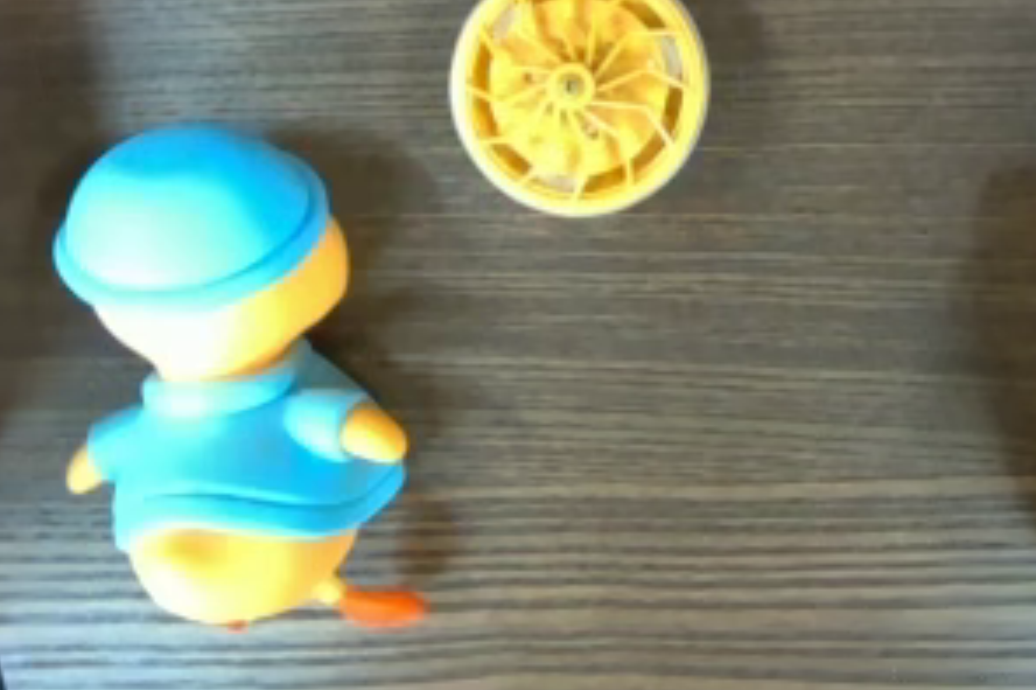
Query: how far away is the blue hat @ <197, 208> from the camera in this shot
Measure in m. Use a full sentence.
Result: In camera coordinates, the blue hat @ <197, 208> has a depth of 0.215m.
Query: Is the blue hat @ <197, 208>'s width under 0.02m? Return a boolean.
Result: False
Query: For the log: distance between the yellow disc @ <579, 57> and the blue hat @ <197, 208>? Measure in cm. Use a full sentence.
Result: The vector from the yellow disc @ <579, 57> to the blue hat @ <197, 208> has a length of 7.9cm.
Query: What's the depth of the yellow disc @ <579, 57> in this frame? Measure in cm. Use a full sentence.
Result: Along the camera's viewing axis, the yellow disc @ <579, 57> is 22.5cm out.
